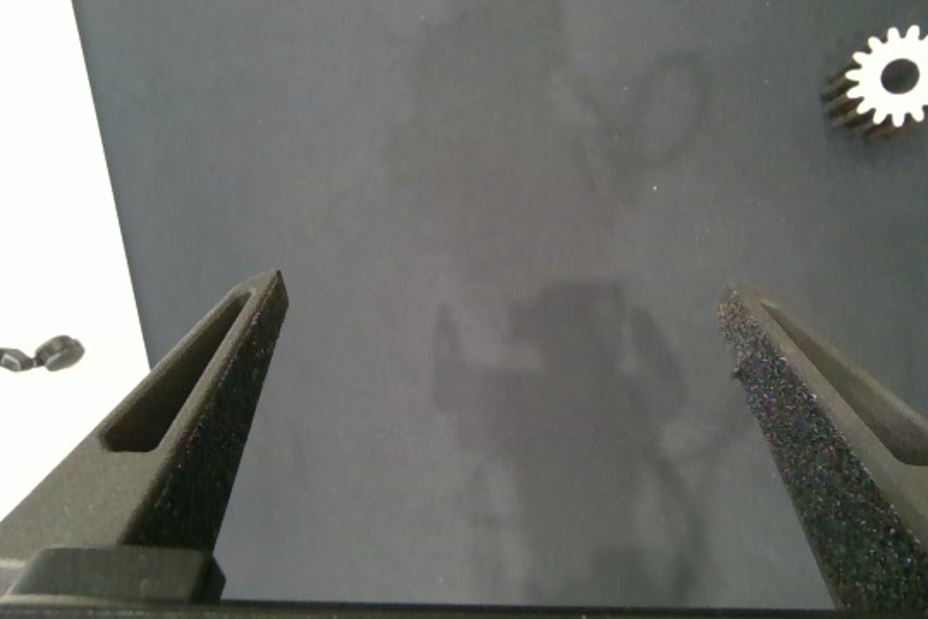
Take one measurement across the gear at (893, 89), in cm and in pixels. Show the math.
Real span ≈ 3.7 cm
Opposite edges: (869, 41), (907, 116)
Apparent span = √((907 − 869)² + (116 − 41)²) = 84 px
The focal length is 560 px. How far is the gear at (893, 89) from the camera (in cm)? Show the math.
Distance from the camera = focal length × real span ÷ apparent span = 560 × 3.7 ÷ 84 = 24.7 cm
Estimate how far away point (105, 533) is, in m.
0.064
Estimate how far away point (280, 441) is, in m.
0.341
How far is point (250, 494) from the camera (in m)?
0.348
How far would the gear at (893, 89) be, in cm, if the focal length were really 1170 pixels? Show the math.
Distance from the camera = focal length × real span ÷ apparent span = 1170 × 3.7 ÷ 84 = 51.5 cm
